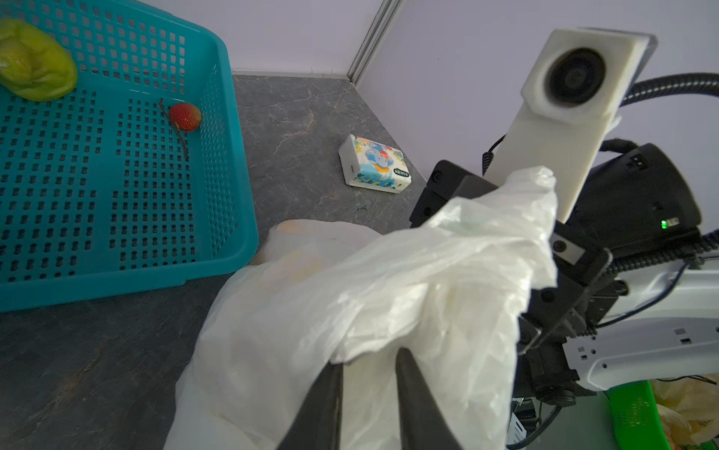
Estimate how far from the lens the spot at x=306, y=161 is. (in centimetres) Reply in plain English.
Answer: Looking through the camera, the spot at x=306, y=161 is about 49.4cm away.
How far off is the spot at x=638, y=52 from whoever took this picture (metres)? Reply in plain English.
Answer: From the viewpoint of this photo, the spot at x=638, y=52 is 0.096m away.
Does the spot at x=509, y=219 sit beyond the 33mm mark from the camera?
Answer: Yes.
